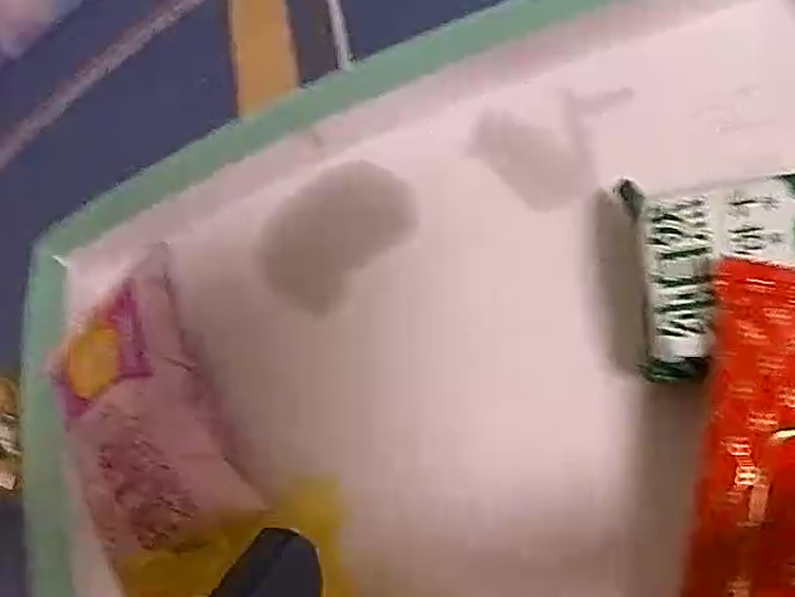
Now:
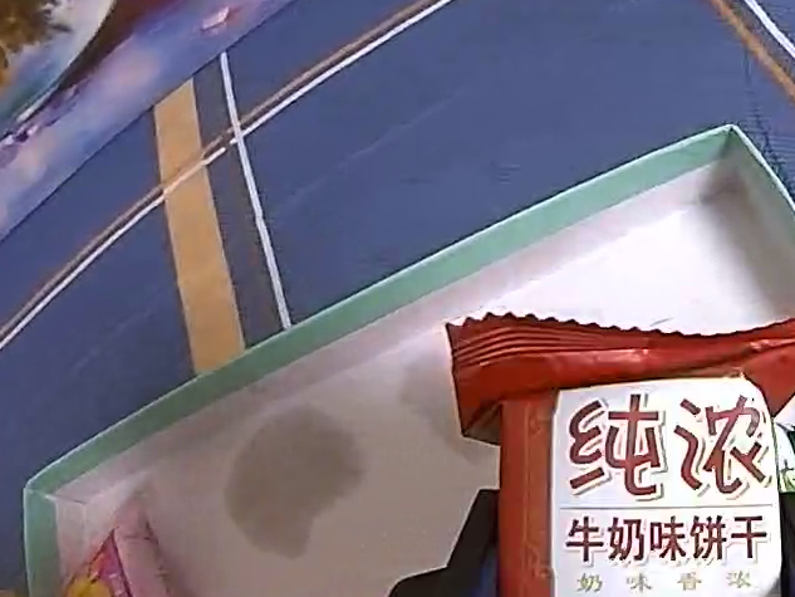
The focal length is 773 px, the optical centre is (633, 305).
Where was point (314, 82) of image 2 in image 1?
out of view
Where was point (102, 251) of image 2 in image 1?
[152, 33]
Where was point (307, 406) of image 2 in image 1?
[360, 158]
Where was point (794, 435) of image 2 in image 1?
out of view
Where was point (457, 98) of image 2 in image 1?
out of view
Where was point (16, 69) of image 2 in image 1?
out of view
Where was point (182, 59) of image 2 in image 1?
out of view
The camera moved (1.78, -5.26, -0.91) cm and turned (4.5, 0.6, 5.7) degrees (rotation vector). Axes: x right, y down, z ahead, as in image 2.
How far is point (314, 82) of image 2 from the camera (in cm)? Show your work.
Same point in image 1: out of view, so can't triangulate
Estimated depth: about 30.2 cm
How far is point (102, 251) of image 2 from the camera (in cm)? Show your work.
Same point in image 1: (152, 33)
Lens distortion: too large to triangulate
Estimated depth: about 29.8 cm
